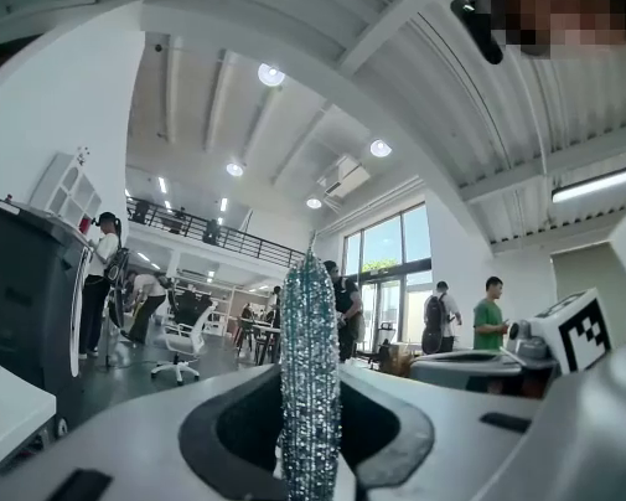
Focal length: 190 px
So how far away from us is the spot at x=234, y=166 in this picture in m? Leave out the unit.
5.01

how far away is the spot at x=382, y=220 from the camera in this shot
Report lengths in m. Leave out the unit.
5.50

Please report the distance between the lens and the spot at x=467, y=199. Report lengths in m. Leave out the unit.
1.80

Compute the depth of the spot at x=227, y=222 in camera coordinates. Report lengths in m. Leave out the unit.
5.94

